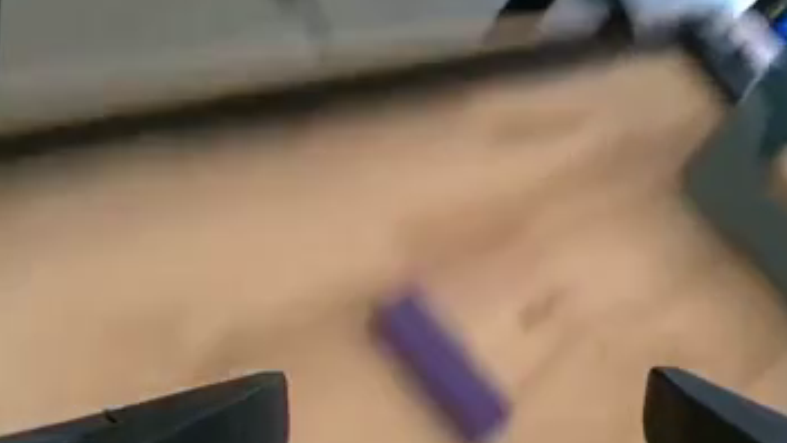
approach-axis distance from the fingertips to the blue bar @ column 439, row 365 (inches) = 7.5
